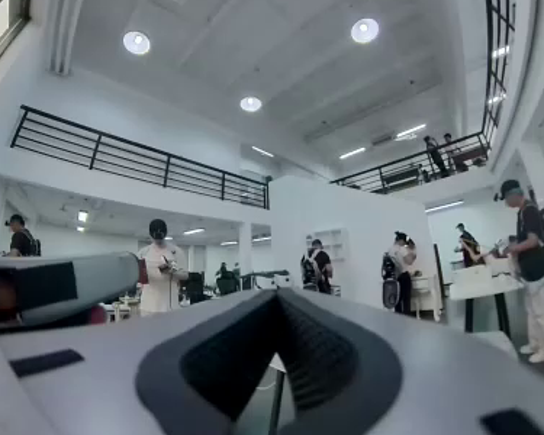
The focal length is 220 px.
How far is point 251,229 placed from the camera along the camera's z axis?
565.4 centimetres

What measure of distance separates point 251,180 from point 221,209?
1241 mm

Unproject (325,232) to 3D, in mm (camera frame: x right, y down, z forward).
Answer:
(1144, 341, 4614)

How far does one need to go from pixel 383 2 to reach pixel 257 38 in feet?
8.800

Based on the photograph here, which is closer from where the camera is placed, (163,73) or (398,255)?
(398,255)

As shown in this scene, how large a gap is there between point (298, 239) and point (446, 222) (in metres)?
3.821

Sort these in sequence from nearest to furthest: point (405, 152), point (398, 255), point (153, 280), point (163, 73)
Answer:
point (153, 280), point (398, 255), point (163, 73), point (405, 152)

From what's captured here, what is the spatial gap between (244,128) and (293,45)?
2.516 meters

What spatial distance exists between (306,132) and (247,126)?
2.161m

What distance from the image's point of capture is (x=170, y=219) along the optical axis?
4496 millimetres

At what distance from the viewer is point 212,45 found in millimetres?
3672

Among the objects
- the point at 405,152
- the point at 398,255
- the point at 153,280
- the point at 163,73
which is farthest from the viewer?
the point at 405,152

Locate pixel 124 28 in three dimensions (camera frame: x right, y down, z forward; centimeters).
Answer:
(-296.5, -350.1, 277.8)

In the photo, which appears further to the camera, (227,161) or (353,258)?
(227,161)

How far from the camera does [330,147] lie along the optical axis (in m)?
7.217

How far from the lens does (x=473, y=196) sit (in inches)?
158.17

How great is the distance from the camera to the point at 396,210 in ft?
12.546

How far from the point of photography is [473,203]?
166.40 inches

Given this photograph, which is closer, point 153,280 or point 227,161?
point 153,280

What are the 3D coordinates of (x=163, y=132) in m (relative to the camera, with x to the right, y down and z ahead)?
(-2.431, -1.800, 4.285)

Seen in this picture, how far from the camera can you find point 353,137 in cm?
671.6

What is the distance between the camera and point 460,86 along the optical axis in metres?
3.619

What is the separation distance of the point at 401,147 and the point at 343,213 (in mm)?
3807
